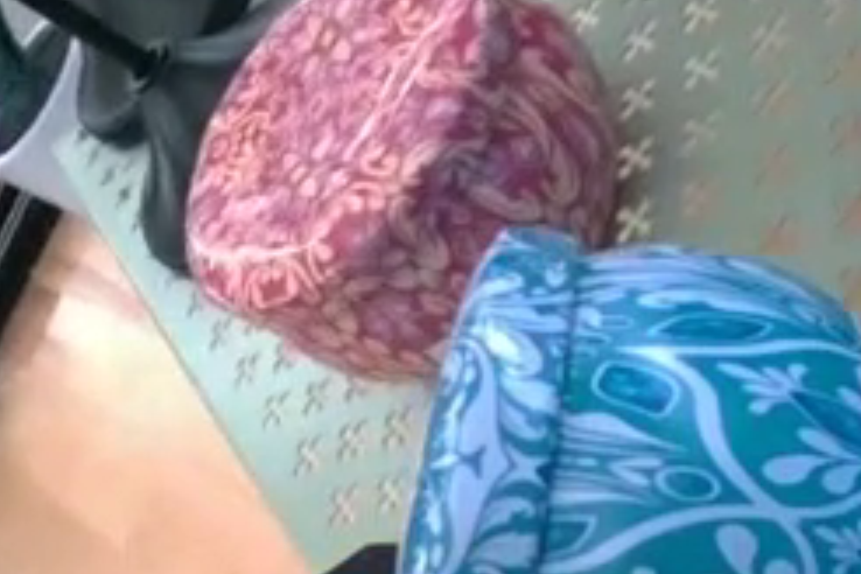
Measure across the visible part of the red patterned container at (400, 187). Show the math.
Physical size ≈ 6.1 cm
Edge pixels: (210, 299), (571, 28)
Apparent size = √((571 - 210)² + (299 - 28)²) = 451 px
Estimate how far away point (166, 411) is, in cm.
51.6
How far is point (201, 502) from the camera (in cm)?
47.0
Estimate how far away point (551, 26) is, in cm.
15.2
